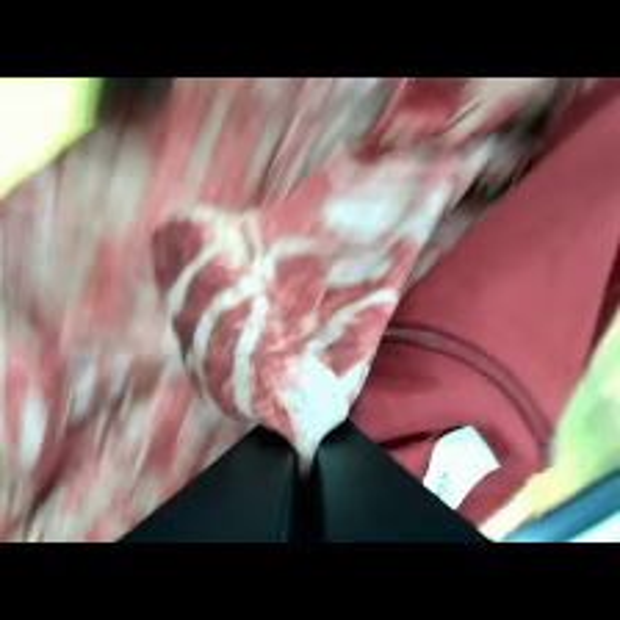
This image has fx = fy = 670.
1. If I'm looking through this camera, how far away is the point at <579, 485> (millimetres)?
462 millimetres.
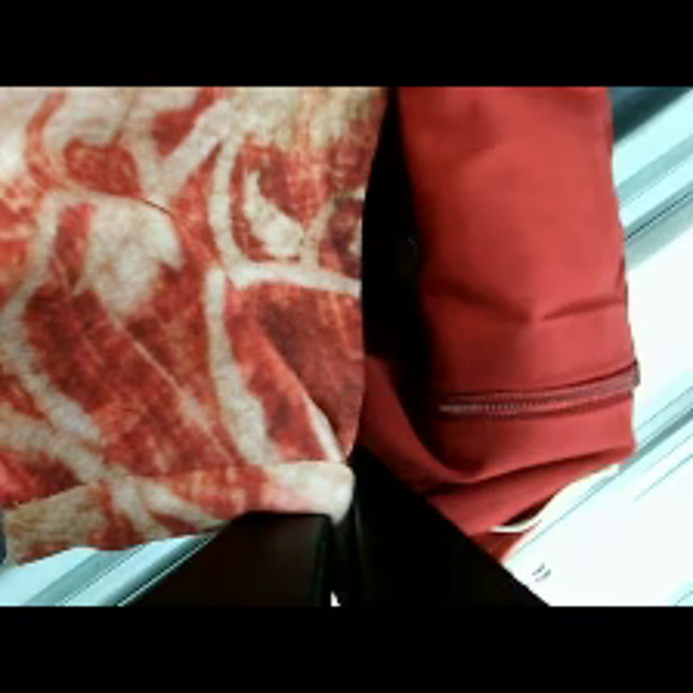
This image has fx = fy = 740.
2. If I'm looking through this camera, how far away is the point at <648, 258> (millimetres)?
291 millimetres.
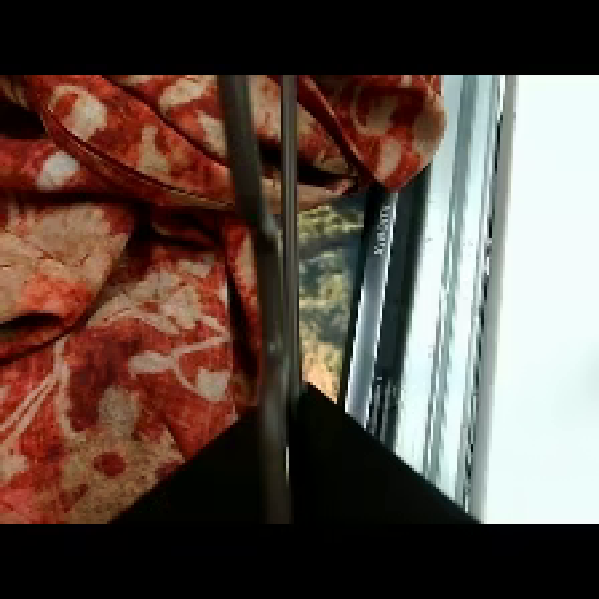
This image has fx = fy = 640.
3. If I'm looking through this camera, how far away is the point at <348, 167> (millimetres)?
290 millimetres.
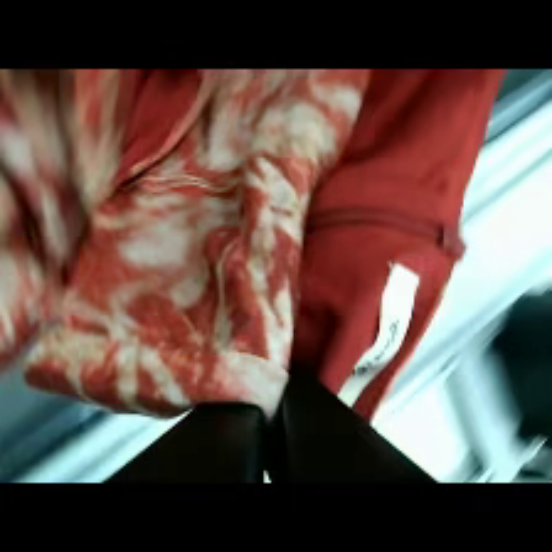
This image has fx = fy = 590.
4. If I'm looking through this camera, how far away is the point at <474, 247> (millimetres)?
538 millimetres.
